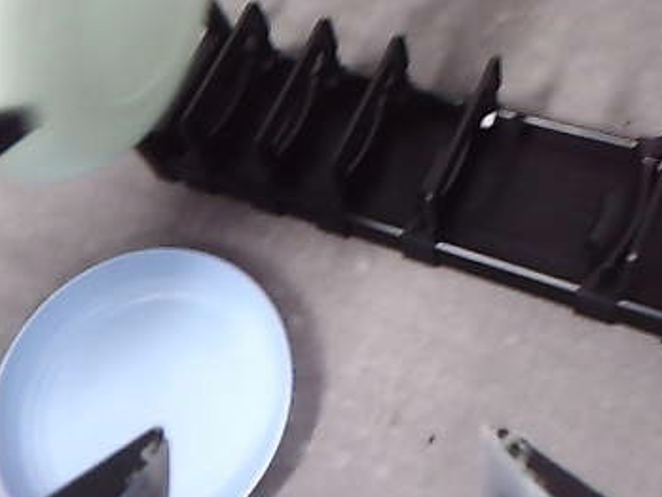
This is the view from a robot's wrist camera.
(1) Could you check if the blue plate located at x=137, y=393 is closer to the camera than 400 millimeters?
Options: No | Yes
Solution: No
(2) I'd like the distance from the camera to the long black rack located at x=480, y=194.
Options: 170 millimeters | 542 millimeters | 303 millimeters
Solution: 542 millimeters
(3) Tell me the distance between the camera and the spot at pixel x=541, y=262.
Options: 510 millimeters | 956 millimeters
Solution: 510 millimeters
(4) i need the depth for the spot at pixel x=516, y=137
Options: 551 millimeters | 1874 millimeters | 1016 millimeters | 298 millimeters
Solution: 551 millimeters
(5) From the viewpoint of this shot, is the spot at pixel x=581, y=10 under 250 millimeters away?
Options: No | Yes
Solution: No
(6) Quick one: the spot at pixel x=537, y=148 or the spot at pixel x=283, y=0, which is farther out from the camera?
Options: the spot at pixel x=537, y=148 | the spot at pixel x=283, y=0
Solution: the spot at pixel x=283, y=0
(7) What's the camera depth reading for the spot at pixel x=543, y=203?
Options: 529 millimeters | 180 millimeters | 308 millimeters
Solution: 529 millimeters
